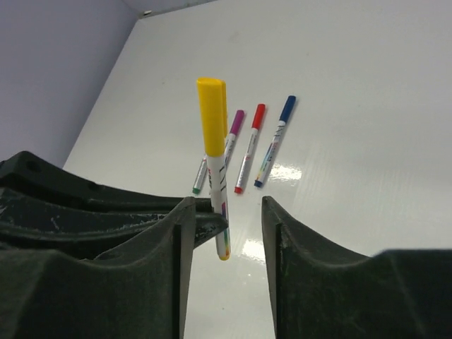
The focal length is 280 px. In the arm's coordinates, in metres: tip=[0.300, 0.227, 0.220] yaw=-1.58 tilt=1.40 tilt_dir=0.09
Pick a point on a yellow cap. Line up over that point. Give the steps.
Yellow cap: at (210, 88)
Spot straight below the gripper: (323, 261)
Gap right in the picture ≈ 0.020 m (measured in the arm's xy plane; from this camera angle, the point appears left of the landing spot)
Gap up in the picture ≈ 0.033 m
Picture right, in the arm's axes = (cos(yaw), sin(yaw)) = (cos(-1.58), sin(-1.58)) = (-0.009, -1.000)
Picture up, in the arm's axes = (-sin(yaw), cos(yaw)) = (1.000, -0.009)
Move = gap right × picture right + gap up × picture up = 0.020 × (-0.009, -1.000) + 0.033 × (1.000, -0.009) = (0.033, -0.020) m
Goal = tip + move = (0.300, 0.227) + (0.033, -0.020) = (0.333, 0.207) m
Length of the move = √(0.033² + (-0.020)²) = 0.039 m
Already lined up (within 0.02 m)? 0.039 ≥ 0.02, so no
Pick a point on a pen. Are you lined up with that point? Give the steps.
Pen: at (265, 167)
Spot straight below the gripper: (323, 261)
Gap right in the picture ≈ -0.054 m
Gap up in the picture ≈ 0.127 m
Picture right, in the arm's axes = (cos(yaw), sin(yaw)) = (cos(-1.58), sin(-1.58)) = (-0.009, -1.000)
Picture up, in the arm's axes = (-sin(yaw), cos(yaw)) = (1.000, -0.009)
Move = gap right × picture right + gap up × picture up = -0.054 × (-0.009, -1.000) + 0.127 × (1.000, -0.009) = (0.127, 0.053) m
Goal = tip + move = (0.300, 0.227) + (0.127, 0.053) = (0.427, 0.280) m
Length of the move = √(0.127² + 0.053²) = 0.138 m
Lined up (within 0.02 m)? 0.138 ≥ 0.02, so no
